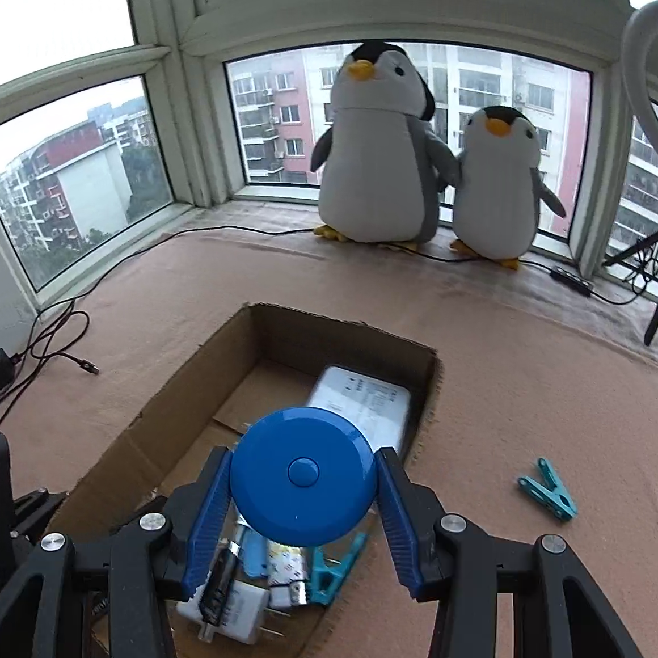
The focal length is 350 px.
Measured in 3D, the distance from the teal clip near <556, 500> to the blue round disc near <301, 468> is 21.0 centimetres.
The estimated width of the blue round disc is 4.5 centimetres.
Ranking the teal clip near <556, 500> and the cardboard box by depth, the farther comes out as the cardboard box.
